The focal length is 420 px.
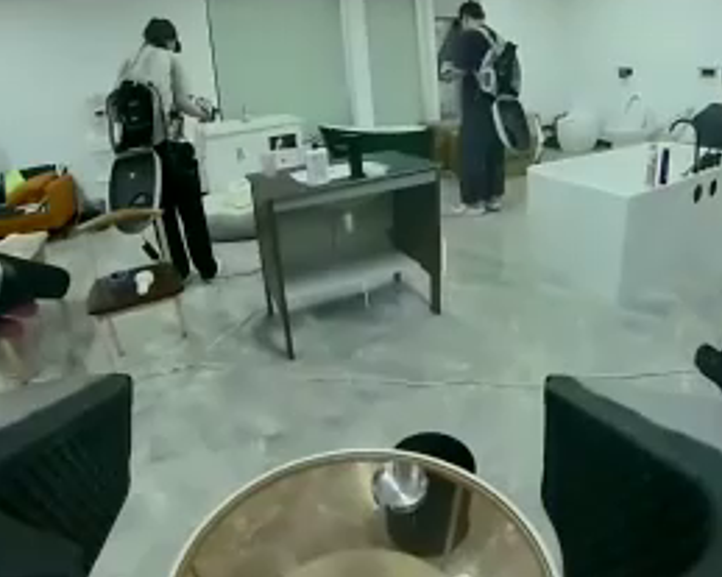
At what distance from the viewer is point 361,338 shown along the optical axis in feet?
6.646

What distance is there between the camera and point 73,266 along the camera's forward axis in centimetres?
290.6

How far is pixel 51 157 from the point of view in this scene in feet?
11.623

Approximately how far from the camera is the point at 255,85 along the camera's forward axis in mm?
4158

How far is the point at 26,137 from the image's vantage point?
3.358 metres

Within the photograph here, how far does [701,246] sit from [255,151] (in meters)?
3.782

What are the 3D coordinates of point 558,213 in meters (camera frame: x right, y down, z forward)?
(1.102, -0.378, 2.213)

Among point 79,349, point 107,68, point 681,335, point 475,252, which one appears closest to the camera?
point 681,335

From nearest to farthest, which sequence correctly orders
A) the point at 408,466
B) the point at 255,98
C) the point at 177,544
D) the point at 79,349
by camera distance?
the point at 408,466
the point at 177,544
the point at 79,349
the point at 255,98

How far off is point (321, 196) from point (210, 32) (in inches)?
136.11

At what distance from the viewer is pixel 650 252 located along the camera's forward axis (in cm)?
196.8

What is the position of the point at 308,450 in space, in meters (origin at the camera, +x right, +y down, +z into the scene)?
(-0.175, 0.560, 1.462)

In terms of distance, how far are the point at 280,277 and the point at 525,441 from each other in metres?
1.097

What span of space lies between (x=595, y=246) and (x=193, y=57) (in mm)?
4042

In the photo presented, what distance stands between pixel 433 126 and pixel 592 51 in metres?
2.616

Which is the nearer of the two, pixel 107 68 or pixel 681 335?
pixel 681 335

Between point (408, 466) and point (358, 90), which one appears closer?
point (408, 466)

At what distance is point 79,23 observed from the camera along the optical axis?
3105 millimetres

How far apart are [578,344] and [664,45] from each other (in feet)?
14.526

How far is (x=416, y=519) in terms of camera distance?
84.3 cm

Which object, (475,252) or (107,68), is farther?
(107,68)

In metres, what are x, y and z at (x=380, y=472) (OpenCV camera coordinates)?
(0.038, 0.348, 0.803)

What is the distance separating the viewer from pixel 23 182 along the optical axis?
3.294 meters
